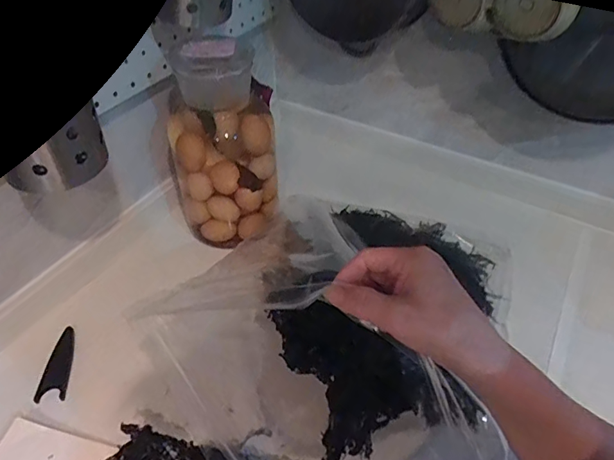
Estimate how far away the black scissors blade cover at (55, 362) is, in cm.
56.9
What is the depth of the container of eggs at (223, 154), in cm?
66.7
